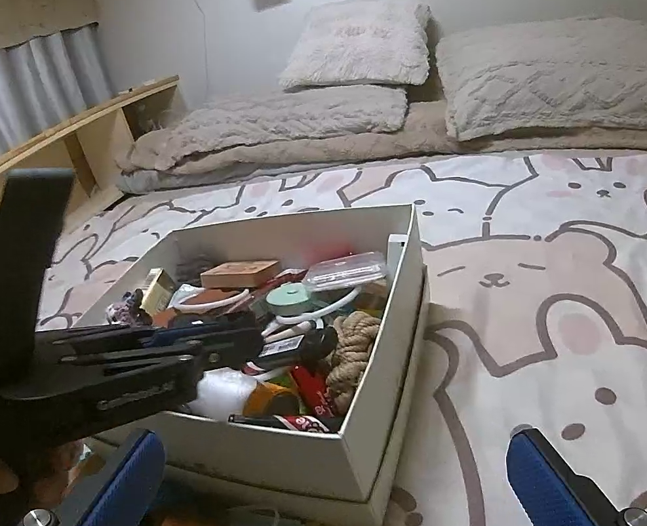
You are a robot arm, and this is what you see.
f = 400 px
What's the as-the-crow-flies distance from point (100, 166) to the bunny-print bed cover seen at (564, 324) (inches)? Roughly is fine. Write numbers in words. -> Fifty-six inches
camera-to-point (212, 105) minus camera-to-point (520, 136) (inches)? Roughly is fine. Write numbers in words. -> Eleven inches
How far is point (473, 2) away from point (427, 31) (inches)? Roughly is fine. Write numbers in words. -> Seven inches
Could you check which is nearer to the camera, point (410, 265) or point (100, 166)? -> Point (410, 265)
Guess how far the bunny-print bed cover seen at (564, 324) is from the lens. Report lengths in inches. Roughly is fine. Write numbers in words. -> Thirteen inches
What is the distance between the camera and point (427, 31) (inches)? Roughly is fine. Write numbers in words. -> Forty-two inches
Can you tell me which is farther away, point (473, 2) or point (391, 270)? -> Point (473, 2)
